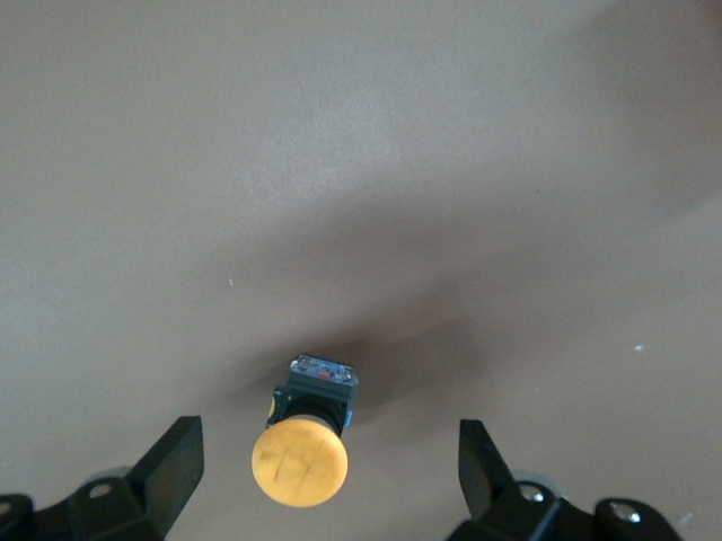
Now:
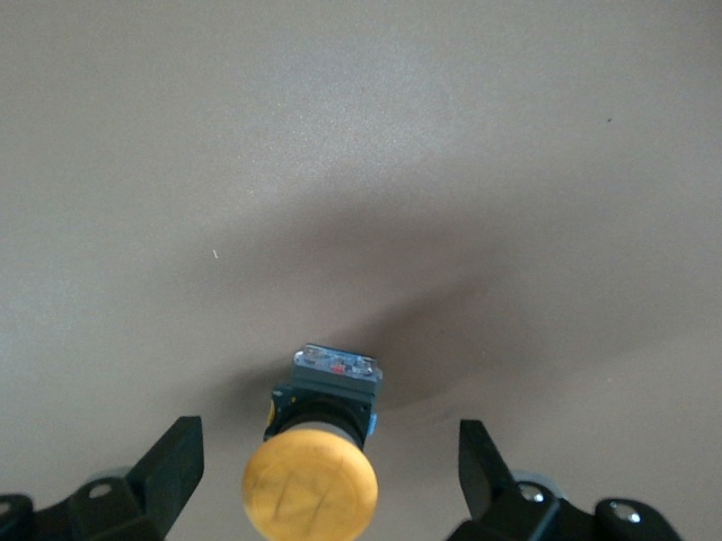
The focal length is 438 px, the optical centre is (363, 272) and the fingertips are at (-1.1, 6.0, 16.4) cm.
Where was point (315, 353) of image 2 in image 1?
[306, 362]
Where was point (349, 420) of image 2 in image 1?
[330, 415]
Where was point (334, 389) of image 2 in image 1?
[320, 391]
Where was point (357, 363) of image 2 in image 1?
[339, 371]
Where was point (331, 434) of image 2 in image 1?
[317, 423]
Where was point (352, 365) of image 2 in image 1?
[335, 373]
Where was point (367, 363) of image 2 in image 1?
[347, 371]
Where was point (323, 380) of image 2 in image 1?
[312, 384]
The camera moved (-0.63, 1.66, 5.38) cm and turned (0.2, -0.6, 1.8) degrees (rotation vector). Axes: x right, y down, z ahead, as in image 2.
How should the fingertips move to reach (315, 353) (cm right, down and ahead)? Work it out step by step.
In image 1: (306, 362)
Lens distortion: small
Without the rotation = (306, 362) rotated by (-0.2, 0.6, -1.8) degrees = (313, 365)
Disparity in y = 365 - 353 = 12 px
Pixels from centre = 365 - 272 = 93 px
Depth = (focal length · move down - pixels from centre · move ahead) / disparity = (438 · 1.66 - 93 · 5.38) / 12 = (727.08 - 500.34) / 12 = 226.74 / 12 = 18.9 cm
Right of the camera = (x - centre x) · depth / focal length = (315 - 363) · 18.9 / 438 = -2.1 cm
Down from the camera = (y - centre y) · depth / focal length = (353 - 272) · 18.9 / 438 = 3.5 cm
Offset = (right, down, depth) - fingertips = (-2.1, 3.5, 18.9) - (-1.1, 6.0, 16.4) = (-1.0, -2.5, 2.5) cm
If I closed now, would that point be between the fingertips? no
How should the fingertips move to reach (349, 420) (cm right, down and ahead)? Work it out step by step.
In image 1: (330, 415)
Lens distortion: small
Without the rotation = (330, 415) rotated by (-0.2, 0.6, -1.8) degrees = (339, 417)
Disparity in x = 339 - 349 = -10 px
Pixels from centre = 339 - 363 = -24 px
Depth = (focal length · move right - pixels from centre · move ahead) / disparity = (438 · (-0.63) - (-24) · 5.38) / (-10) = (-275.94 - (-129.12)) / (-10) = -146.82 / (-10) = 14.7 cm
Right of the camera = (x - centre x) · depth / focal length = (349 - 363) · 14.7 / 438 = -0.5 cm
Down from the camera = (y - centre y) · depth / focal length = (420 - 272) · 14.7 / 438 = 5.0 cm
Offset = (right, down, depth) - fingertips = (-0.5, 5.0, 14.7) - (-1.1, 6.0, 16.4) = (0.6, -1.0, -1.7) cm
If I closed now, would that point be between the fingertips? maybe
